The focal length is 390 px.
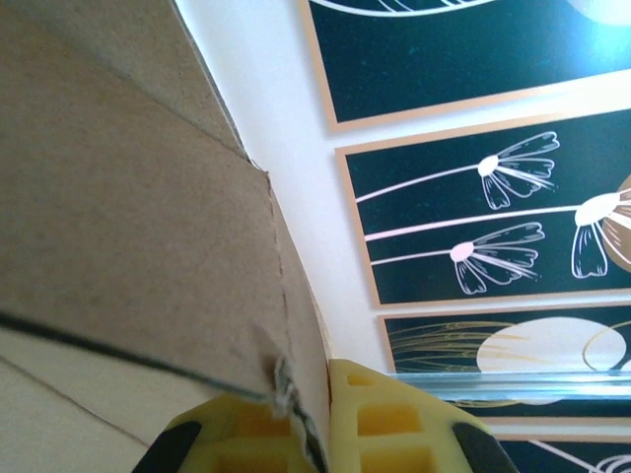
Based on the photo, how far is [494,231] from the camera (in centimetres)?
53.3

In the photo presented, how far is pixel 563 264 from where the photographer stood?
1.845ft

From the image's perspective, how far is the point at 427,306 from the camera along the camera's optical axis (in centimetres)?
66.7

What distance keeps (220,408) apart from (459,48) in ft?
1.334

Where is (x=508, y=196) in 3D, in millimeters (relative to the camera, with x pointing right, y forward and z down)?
(246, 490, -53)

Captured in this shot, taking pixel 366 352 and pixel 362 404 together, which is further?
pixel 366 352

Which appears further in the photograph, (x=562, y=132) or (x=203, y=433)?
(x=562, y=132)

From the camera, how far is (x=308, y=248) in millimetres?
593

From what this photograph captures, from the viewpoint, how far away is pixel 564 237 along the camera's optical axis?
1.732ft

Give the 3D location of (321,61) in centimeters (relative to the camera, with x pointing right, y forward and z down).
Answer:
(0.8, 39.8, -18.2)

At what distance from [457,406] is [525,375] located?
5.91 inches

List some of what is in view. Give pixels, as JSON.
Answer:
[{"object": "box", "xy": [118, 196]}]

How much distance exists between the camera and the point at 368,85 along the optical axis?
1.348ft

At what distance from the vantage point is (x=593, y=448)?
69.7 cm

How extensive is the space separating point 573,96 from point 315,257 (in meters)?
0.381

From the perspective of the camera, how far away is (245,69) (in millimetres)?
410

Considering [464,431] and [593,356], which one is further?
[593,356]

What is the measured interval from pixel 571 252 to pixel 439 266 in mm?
180
